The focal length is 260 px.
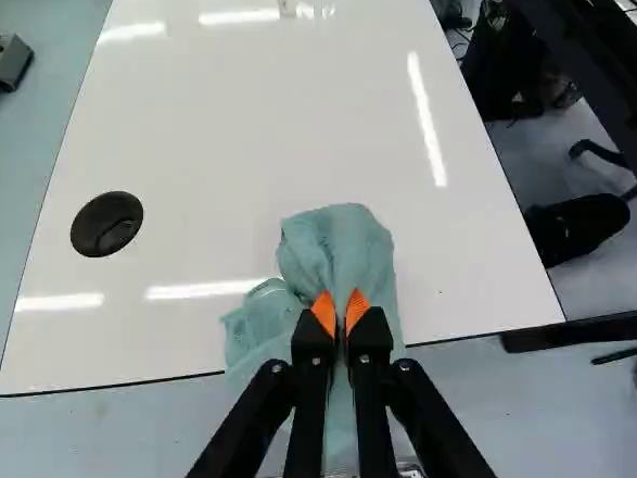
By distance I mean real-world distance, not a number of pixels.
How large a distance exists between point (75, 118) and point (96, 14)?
2417 millimetres

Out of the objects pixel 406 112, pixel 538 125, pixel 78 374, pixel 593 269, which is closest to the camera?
pixel 78 374

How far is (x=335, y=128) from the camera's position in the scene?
36.8 cm

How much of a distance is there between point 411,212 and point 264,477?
38.11 inches

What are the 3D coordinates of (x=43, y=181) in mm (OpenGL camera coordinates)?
(-1398, 288, -1409)

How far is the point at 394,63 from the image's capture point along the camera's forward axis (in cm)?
41.4

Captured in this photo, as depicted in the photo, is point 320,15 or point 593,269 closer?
point 320,15

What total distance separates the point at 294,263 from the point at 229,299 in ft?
0.365

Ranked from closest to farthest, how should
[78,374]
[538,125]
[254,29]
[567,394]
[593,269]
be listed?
[78,374]
[254,29]
[567,394]
[593,269]
[538,125]

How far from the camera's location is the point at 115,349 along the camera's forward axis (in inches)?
10.32

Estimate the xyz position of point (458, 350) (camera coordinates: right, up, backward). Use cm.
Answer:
(54.3, -43.2, -93.5)

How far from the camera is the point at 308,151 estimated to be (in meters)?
0.354

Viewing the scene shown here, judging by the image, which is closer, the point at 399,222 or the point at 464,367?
the point at 399,222

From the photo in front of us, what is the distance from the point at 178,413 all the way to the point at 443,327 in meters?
1.072

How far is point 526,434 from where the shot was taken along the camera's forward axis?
0.801 meters

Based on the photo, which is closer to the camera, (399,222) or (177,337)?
(177,337)

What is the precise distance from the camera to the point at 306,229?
21.6cm

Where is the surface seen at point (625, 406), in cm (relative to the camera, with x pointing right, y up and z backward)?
(114.8, -62.5, -79.6)

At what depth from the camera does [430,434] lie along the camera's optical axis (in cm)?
8.8

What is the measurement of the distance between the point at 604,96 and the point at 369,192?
0.653 metres

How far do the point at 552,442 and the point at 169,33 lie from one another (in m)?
1.557

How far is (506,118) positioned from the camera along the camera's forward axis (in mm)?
1355

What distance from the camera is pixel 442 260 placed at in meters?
0.276
